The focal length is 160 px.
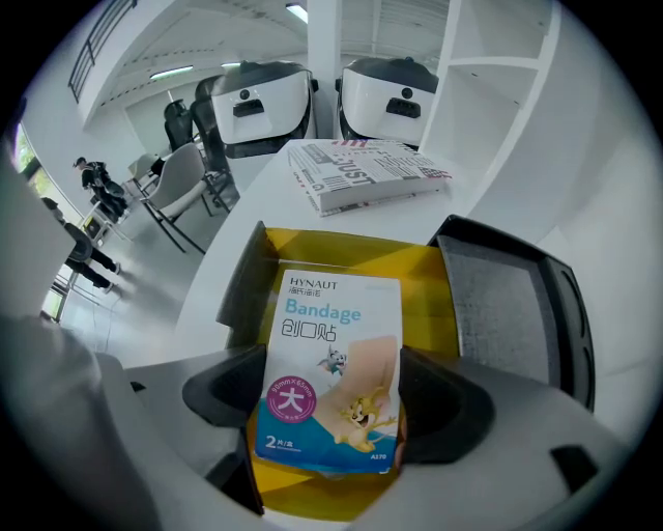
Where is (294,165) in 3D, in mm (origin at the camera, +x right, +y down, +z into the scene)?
(-62, -164, 221)

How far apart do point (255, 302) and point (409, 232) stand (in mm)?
189

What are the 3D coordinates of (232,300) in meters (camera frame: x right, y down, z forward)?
(-0.065, 0.021, 0.089)

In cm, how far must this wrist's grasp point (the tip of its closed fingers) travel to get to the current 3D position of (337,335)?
1.9

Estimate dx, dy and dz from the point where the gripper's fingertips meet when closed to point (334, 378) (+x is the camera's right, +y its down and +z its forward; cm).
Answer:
(0.8, 1.4, -2.4)

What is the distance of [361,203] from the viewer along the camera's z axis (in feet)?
0.68

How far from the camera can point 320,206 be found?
186mm

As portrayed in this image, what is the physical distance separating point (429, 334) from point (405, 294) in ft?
0.14

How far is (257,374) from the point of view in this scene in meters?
0.07

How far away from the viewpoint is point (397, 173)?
0.20 metres

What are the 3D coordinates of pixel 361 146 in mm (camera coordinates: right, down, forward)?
(52, -226, 248)

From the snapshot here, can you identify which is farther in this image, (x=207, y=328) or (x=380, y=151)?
(x=380, y=151)

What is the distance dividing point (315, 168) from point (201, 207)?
2.01m

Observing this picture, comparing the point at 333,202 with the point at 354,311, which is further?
the point at 333,202

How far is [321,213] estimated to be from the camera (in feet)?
0.64

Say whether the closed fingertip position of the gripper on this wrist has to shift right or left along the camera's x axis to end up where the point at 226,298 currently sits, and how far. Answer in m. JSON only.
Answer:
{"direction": "left", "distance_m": 0.059}

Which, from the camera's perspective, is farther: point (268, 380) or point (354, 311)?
point (354, 311)

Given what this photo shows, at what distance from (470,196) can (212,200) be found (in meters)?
1.99

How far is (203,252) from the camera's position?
1098 mm

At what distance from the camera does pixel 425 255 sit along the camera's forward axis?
0.398ft

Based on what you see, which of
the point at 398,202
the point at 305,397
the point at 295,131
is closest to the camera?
the point at 305,397

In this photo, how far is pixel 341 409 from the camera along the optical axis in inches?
3.02

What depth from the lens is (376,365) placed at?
8.8 cm

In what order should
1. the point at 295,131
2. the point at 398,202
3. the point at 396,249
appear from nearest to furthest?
the point at 396,249, the point at 398,202, the point at 295,131

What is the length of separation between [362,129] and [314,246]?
0.84 metres

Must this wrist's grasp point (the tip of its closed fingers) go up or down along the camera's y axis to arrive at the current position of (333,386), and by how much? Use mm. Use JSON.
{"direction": "down", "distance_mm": 20}

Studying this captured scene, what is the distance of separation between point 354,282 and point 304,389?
75 mm
